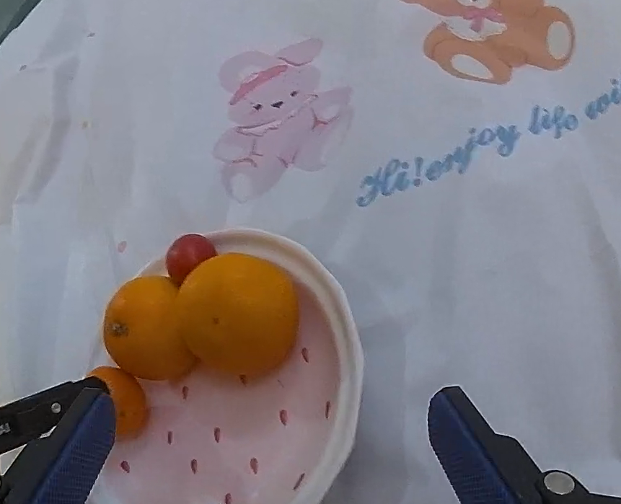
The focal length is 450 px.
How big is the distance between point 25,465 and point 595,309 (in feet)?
0.676

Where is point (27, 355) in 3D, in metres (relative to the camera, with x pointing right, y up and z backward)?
(-0.229, -0.083, -0.302)

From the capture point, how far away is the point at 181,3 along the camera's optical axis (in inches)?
16.68

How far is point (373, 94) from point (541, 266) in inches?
5.93

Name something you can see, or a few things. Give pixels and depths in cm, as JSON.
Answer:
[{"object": "small mandarin", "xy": [125, 398], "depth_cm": 23.0}, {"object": "red cherry tomato", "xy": [190, 254], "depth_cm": 24.7}, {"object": "pink strawberry-pattern plate", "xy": [340, 407], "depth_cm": 19.2}]

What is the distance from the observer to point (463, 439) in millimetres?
92

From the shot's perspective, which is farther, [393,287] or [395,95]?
[395,95]

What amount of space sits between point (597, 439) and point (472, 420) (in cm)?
10.1

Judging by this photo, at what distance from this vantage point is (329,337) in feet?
0.715

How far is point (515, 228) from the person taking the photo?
195mm

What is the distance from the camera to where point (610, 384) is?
149 mm

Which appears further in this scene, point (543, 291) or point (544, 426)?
point (543, 291)

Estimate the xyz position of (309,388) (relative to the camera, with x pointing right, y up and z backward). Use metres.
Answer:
(0.000, -0.070, -0.222)

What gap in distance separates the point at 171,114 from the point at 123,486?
0.298m

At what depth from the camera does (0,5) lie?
47.1 cm

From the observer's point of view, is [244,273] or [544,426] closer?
[544,426]

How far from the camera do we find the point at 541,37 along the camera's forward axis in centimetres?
22.5

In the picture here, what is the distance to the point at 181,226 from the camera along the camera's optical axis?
0.308 meters
